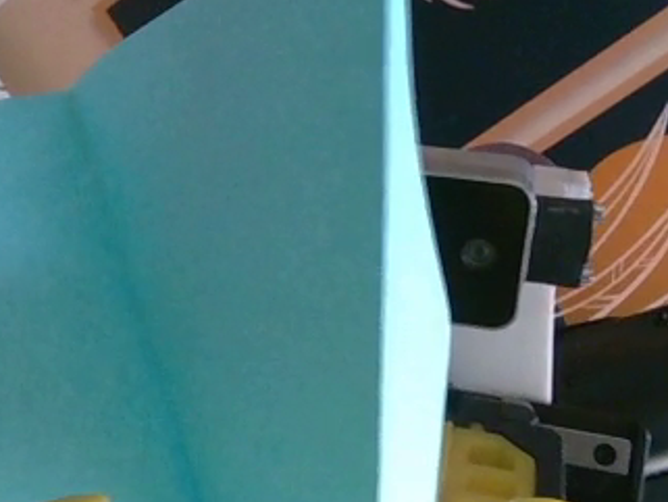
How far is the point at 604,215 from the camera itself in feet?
2.342

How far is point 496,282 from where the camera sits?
22.0cm

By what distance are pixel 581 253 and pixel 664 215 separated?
0.532m

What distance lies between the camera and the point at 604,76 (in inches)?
27.60

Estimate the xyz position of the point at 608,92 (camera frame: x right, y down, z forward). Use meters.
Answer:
(0.231, -0.134, 0.702)

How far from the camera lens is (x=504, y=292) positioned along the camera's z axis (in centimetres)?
22.0

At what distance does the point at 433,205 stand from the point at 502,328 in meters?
0.041

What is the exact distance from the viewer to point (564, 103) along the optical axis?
711 mm

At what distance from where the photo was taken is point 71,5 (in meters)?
0.800

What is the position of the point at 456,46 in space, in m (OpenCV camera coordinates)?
(0.107, -0.179, 0.724)

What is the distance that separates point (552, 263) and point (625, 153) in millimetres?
529

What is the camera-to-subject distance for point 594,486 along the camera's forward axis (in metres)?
0.223

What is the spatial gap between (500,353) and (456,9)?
548 mm

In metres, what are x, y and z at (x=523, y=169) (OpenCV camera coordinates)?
(0.049, -0.021, 0.218)

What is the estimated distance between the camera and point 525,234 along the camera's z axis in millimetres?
213

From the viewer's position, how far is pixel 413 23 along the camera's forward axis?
0.730 m

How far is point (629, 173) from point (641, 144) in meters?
0.026
